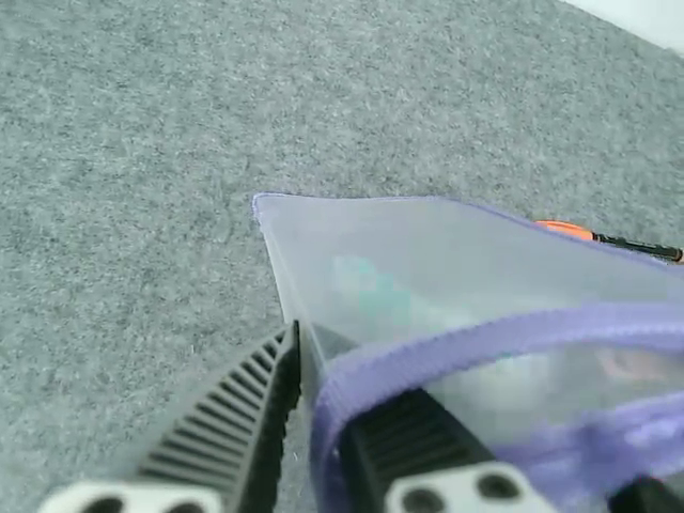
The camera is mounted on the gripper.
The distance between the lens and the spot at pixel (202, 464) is 3.3 in.
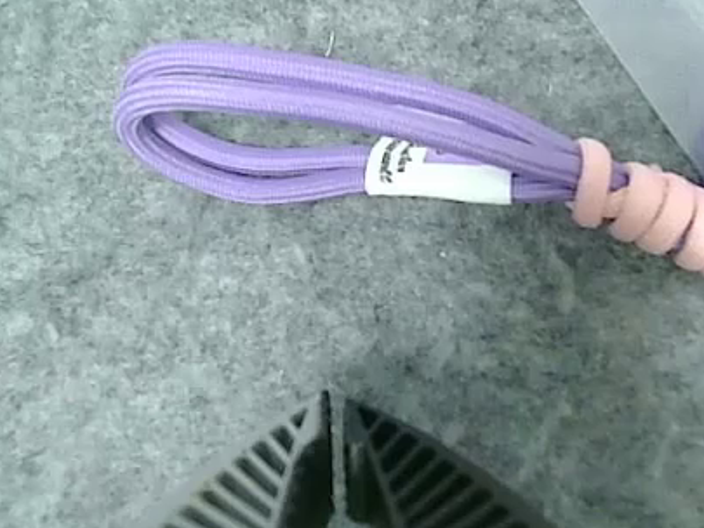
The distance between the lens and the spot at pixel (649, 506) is 5.7 in.
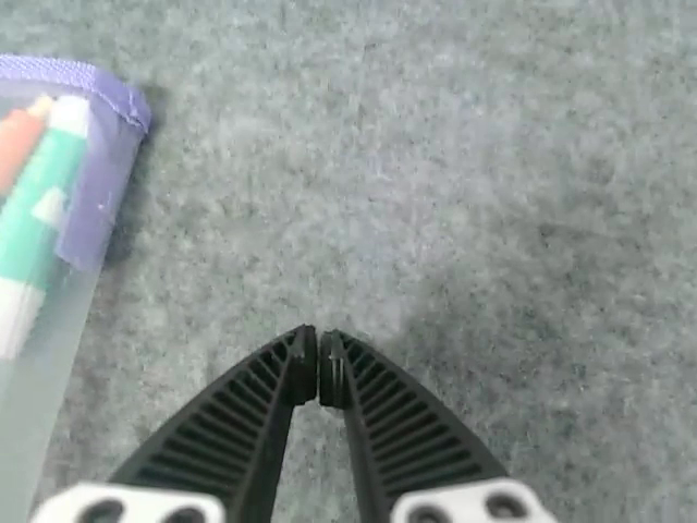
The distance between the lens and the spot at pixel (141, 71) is 7.1 in.
